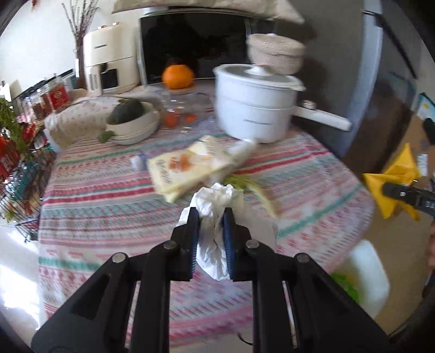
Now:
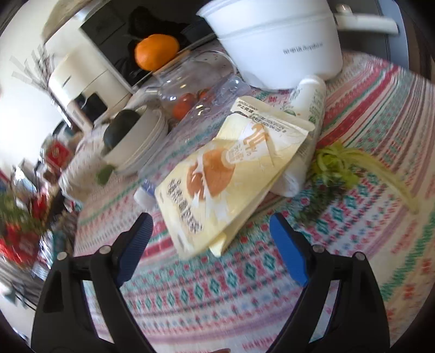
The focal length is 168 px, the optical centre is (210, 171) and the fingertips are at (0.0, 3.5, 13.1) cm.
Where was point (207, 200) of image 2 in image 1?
[178, 173]
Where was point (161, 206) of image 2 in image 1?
[150, 169]
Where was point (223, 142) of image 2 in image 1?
[191, 153]
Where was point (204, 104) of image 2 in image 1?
[189, 127]
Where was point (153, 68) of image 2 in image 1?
[171, 86]
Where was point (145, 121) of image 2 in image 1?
[148, 117]
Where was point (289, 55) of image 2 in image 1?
[246, 123]
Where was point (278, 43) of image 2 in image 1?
[243, 115]
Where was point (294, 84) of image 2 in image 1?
[241, 137]
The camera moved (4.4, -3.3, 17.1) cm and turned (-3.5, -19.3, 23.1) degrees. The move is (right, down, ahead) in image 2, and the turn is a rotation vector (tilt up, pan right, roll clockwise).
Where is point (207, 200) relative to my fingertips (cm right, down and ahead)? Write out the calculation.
Same point in image 1: (178, 173)
Lens distortion: small
Corrected for the turn = (178, 173) rotated by (3.5, 19.3, -23.1) degrees = (235, 164)
Disparity in y = 164 - 200 = -36 px
Pixels from centre = 164 - 171 = -7 px
Depth = (focal length * move down - pixels from centre * move ahead) / disparity = (168 * (-3.3) - (-7) * 17.1) / (-36) = (-554.4 - (-119.7)) / (-36) = -434.7 / (-36) = 12.1 cm
Right of the camera = (x - centre x) * depth / focal length = (207 - 210) * 12.1 / 168 = -0.2 cm
Down from the camera = (y - centre y) * depth / focal length = (200 - 171) * 12.1 / 168 = 2.1 cm
Offset = (right, down, depth) - fingertips = (-0.2, 2.1, 12.1) - (0.0, 3.5, 13.1) = (-0.2, -1.4, -1.0) cm
Between the fingers? maybe
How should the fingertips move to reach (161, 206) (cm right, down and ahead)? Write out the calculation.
Same point in image 1: (150, 169)
Lens distortion: small
Corrected for the turn = (150, 169) rotated by (3.5, 19.3, -23.1) degrees = (209, 171)
Disparity in x = 209 - 161 = 48 px
Pixels from centre = 209 - 210 = -1 px
Depth = (focal length * move right - pixels from centre * move ahead) / disparity = (168 * 4.4 - (-1) * 17.1) / 48 = (739.2 - (-17.1)) / 48 = 756.3 / 48 = 15.8 cm
Right of the camera: about -4.9 cm
Down from the camera: about 3.5 cm
Offset = (right, down, depth) - fingertips = (-4.9, 3.5, 15.8) - (0.0, 3.5, 13.1) = (-4.9, 0.0, 2.7) cm
Between the fingers? no
